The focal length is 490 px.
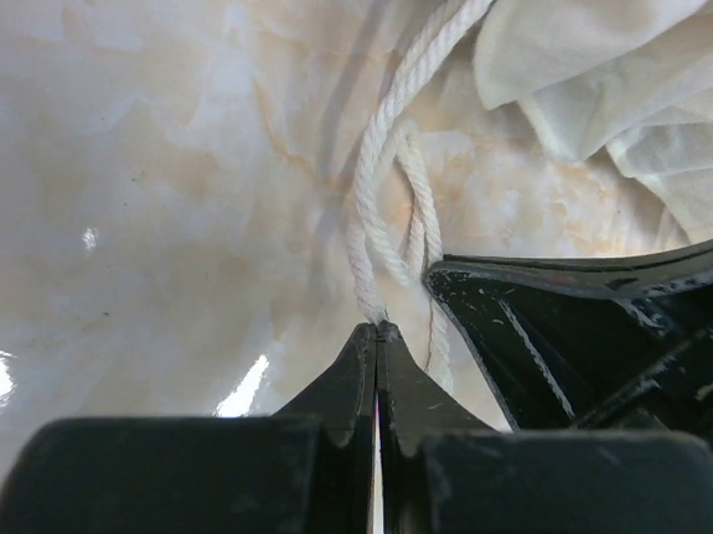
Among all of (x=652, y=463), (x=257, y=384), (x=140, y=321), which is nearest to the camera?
(x=652, y=463)

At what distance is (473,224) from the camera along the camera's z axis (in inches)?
8.45

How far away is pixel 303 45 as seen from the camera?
16.5cm

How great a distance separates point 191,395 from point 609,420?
0.409 feet

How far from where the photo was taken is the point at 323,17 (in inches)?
6.63

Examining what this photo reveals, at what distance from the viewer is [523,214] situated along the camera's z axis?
0.765 ft

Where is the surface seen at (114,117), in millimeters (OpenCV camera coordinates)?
(-67, -41, 136)

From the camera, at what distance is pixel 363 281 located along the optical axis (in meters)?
0.17

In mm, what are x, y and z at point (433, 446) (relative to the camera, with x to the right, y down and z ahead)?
(5, 13, 33)

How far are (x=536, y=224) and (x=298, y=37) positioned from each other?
14.4cm

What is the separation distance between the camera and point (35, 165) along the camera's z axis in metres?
0.13

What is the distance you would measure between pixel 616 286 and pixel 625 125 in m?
0.09

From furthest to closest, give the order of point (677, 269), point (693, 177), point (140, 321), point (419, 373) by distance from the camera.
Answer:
point (693, 177) > point (140, 321) > point (677, 269) > point (419, 373)

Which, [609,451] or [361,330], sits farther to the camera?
[361,330]

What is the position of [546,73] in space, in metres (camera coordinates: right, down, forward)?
(0.057, -0.058, 0.143)

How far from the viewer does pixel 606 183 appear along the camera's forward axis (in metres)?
0.27

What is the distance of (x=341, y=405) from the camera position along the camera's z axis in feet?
0.28

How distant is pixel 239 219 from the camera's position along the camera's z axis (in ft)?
0.52

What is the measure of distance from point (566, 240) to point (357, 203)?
0.446 feet

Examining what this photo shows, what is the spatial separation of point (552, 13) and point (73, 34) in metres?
0.13

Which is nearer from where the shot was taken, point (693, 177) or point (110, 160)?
point (110, 160)

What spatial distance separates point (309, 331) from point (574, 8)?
12.8cm

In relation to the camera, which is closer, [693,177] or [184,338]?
[184,338]
